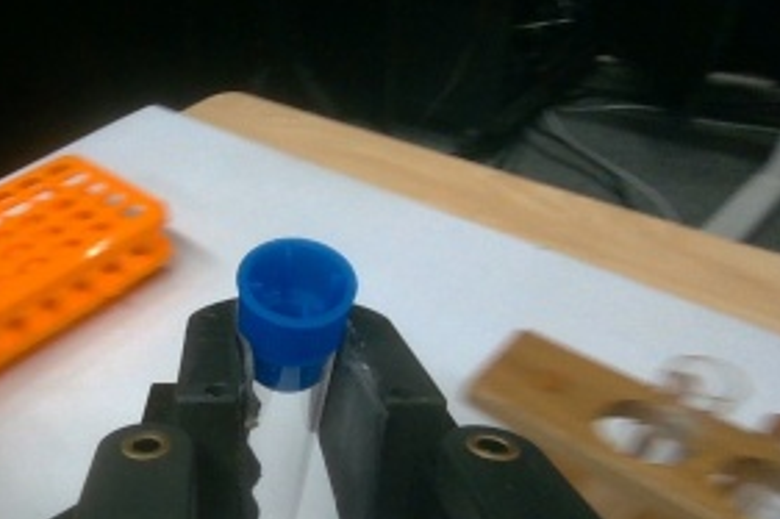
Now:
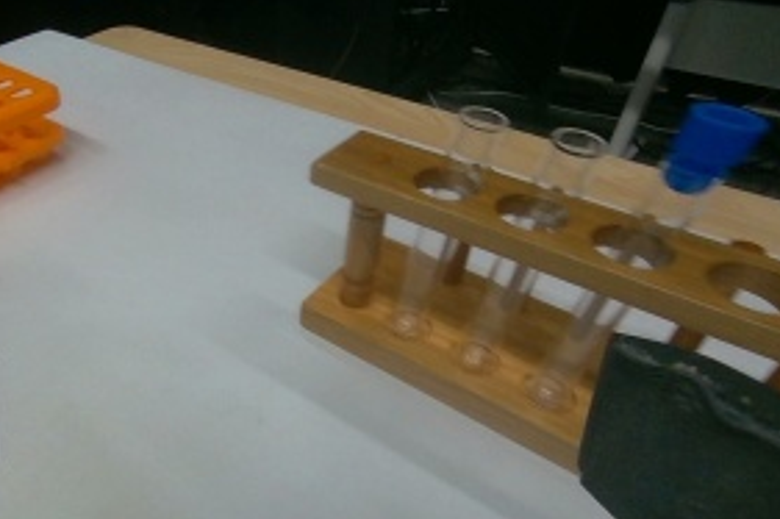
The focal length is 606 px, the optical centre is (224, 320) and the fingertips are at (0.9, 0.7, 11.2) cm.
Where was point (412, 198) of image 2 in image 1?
[598, 456]
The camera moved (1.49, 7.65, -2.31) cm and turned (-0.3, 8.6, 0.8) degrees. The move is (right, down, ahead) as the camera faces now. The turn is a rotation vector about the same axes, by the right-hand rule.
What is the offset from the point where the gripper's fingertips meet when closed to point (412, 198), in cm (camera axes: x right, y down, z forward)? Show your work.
Match in image 1: (598, 456)
Lens distortion: small
With the camera's turn undone = (598, 456) rotated by (0.3, -8.6, -0.8) degrees = (484, 438)
Parallax in y = 438 - 198 = 240 px
Pixels from centre = 438 - 320 = 118 px
Depth = (focal length × move down - pixels from centre × move ahead) / parallax = (606 × 7.65 - 118 × (-2.31)) / 240 = (4635.9 - (-272.58)) / 240 = 4908.48 / 240 = 20.5 cm
Right of the camera = (x - centre x) × depth / focal length = (412 - 224) × 20.5 / 606 = 6.4 cm
Down from the camera = (y - centre y) × depth / focal length = (198 - 320) × 20.5 / 606 = -4.1 cm
Offset = (right, down, depth) - fingertips = (6.4, -4.1, 20.5) - (0.9, 0.7, 11.2) = (5.5, -4.8, 9.3) cm
Between the fingers? no
